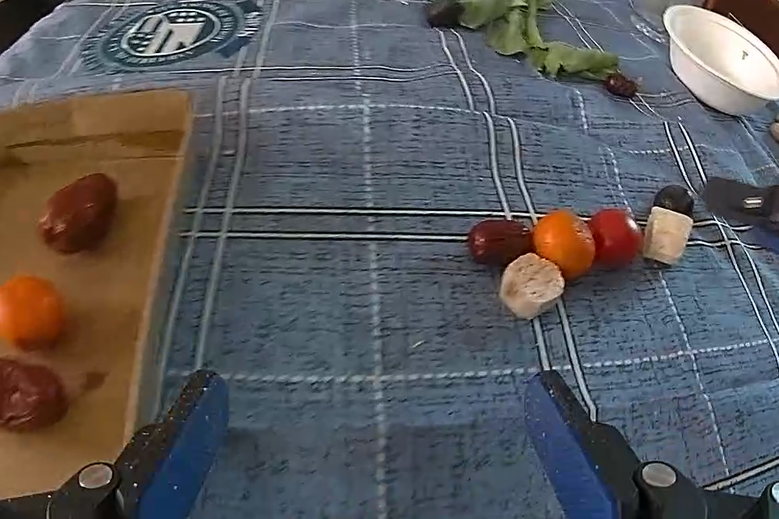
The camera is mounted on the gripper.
To slide the dark round fruit near 673,199 toward the centre of the photo, which side of it should you push on, right or left?
Answer:
right
With a barrier placed midway between the dark round fruit near 673,199 and the red date, which side of it in the image, left or right, would the arm reach to grab the dark round fruit near 673,199?
Answer:
right
Suppose the red date leans over sideways onto the red tomato near 616,236. Which side of the red date should be propped, right or left, camera's view?
Answer:
right
